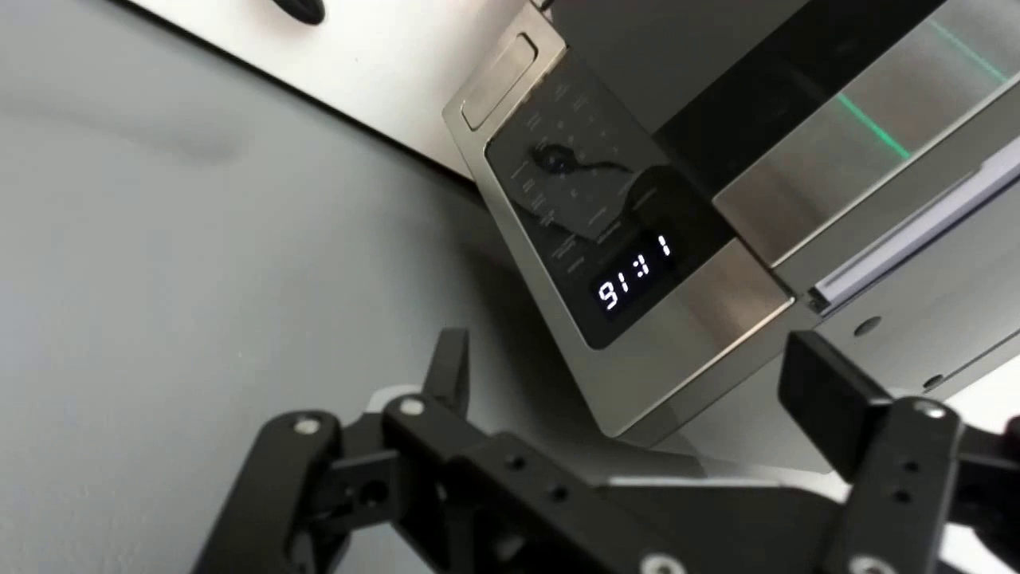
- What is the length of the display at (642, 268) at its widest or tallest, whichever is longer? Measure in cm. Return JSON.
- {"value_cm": 4.5}
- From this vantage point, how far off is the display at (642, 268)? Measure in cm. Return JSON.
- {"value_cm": 27.6}
